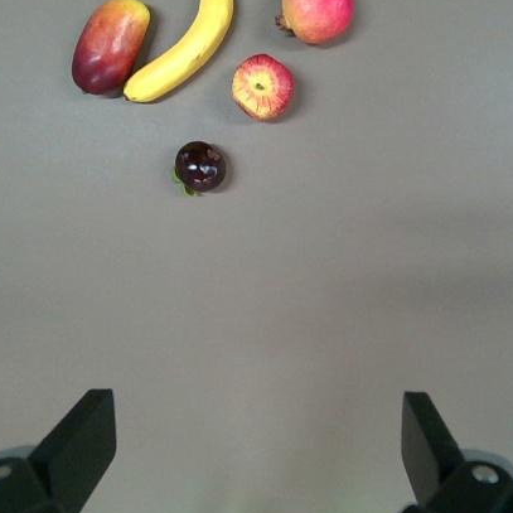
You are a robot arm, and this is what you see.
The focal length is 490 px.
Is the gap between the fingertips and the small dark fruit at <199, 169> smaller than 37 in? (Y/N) Y
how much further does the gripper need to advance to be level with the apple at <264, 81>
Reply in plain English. The remaining forward travel before the fingers are even with the apple at <264, 81> is 15.4 in.
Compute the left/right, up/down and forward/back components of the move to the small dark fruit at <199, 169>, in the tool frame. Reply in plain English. In the gripper frame, the offset from the fingertips to the small dark fruit at <199, 169> is 3.7 in to the left, 3.9 in up and 16.2 in forward.
